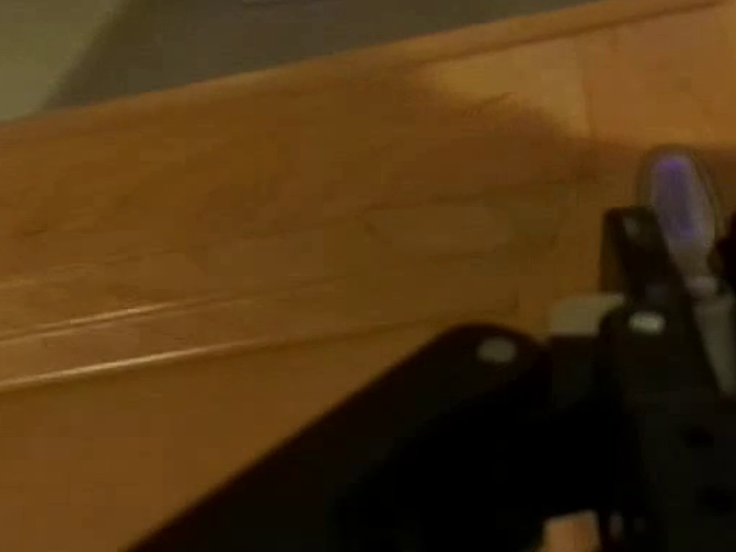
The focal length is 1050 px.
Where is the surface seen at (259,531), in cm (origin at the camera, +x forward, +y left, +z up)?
(9.5, 0.9, -2.2)

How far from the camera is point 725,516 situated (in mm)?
85

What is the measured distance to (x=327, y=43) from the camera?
2.158ft

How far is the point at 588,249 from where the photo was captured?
0.194m

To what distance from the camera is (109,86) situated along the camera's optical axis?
26.20 inches

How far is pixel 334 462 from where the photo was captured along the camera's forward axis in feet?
0.339

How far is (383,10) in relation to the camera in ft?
2.170

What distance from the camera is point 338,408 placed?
0.113m

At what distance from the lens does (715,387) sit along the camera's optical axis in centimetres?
10.9

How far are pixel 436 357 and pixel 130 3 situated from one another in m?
0.614

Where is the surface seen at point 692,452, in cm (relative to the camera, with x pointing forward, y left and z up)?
(9.4, -2.9, -1.6)

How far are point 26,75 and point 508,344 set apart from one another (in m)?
0.611

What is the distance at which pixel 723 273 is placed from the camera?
15.5 cm

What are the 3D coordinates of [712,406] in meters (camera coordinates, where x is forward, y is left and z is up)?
(0.100, -0.034, -0.013)
